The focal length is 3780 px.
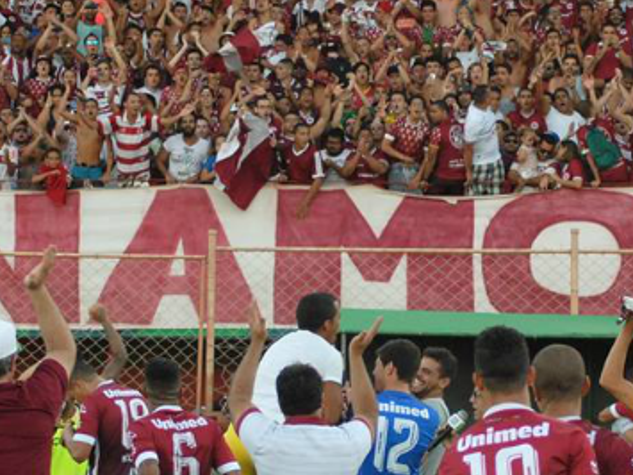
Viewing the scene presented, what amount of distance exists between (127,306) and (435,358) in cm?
1525

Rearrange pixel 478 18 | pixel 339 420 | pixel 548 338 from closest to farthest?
1. pixel 339 420
2. pixel 548 338
3. pixel 478 18

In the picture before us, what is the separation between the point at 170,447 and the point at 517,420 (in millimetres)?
5894

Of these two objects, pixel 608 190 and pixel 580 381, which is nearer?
pixel 580 381

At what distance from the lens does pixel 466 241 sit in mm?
37171

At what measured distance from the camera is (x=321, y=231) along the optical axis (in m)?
37.6

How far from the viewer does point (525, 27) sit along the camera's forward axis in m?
44.2

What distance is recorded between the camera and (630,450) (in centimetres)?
1462

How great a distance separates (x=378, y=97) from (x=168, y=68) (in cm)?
359

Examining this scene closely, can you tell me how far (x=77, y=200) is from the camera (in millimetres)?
38078

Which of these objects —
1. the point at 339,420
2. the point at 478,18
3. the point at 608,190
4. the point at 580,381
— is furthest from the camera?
the point at 478,18

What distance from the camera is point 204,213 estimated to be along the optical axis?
124 ft

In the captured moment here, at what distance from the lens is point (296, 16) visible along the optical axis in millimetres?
44889

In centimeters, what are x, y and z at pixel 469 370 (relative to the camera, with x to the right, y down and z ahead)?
(127, 110, 3130)

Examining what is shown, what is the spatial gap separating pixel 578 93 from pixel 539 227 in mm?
5513

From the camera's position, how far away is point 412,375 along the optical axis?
19.8 metres

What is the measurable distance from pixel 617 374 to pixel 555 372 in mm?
1508

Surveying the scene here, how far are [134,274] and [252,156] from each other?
257 cm

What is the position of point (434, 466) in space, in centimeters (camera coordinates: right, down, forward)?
(65, 127, 2101)

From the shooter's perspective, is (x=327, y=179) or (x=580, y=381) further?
(x=327, y=179)

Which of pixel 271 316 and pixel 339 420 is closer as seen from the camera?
pixel 339 420

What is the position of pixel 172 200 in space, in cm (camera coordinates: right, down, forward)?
(-144, -37, 3781)

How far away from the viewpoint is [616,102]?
4087 centimetres
